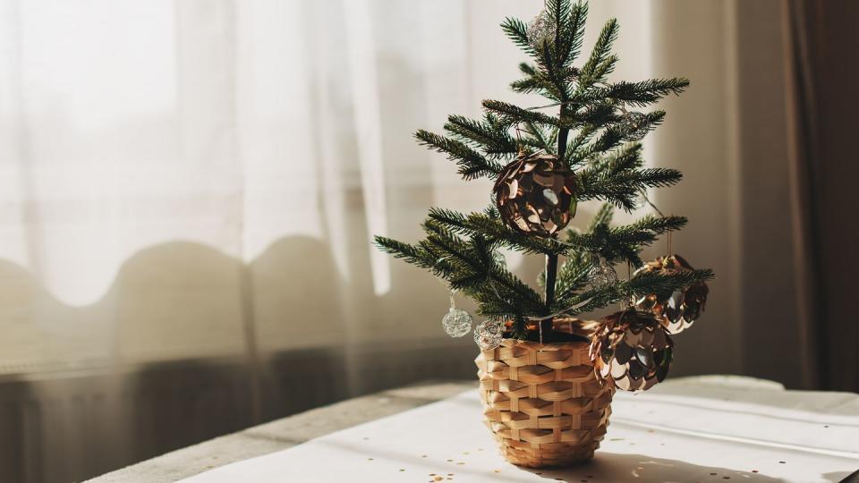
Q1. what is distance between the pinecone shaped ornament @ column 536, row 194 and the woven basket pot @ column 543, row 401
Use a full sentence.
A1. The vector from the pinecone shaped ornament @ column 536, row 194 to the woven basket pot @ column 543, row 401 has a length of 22.1 cm.

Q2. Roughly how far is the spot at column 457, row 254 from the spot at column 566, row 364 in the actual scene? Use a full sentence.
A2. Between the spot at column 457, row 254 and the spot at column 566, row 364, the distance is 15.5 cm.

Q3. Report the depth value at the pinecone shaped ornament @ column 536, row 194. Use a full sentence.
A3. Seen from the camera, the pinecone shaped ornament @ column 536, row 194 lies at a depth of 110.1 cm.

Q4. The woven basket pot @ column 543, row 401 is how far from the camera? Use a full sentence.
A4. The distance from the camera to the woven basket pot @ column 543, row 401 is 118.4 cm.

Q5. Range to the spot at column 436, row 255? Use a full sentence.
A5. By my estimate, the spot at column 436, row 255 is 119.5 cm from the camera.

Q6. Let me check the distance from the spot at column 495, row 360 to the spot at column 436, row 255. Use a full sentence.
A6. The vector from the spot at column 495, row 360 to the spot at column 436, row 255 has a length of 12.5 cm.

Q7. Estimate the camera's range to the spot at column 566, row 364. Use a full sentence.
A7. The spot at column 566, row 364 appears at a camera distance of 118.0 cm.

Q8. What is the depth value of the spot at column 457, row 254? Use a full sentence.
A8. The depth of the spot at column 457, row 254 is 118.3 cm.

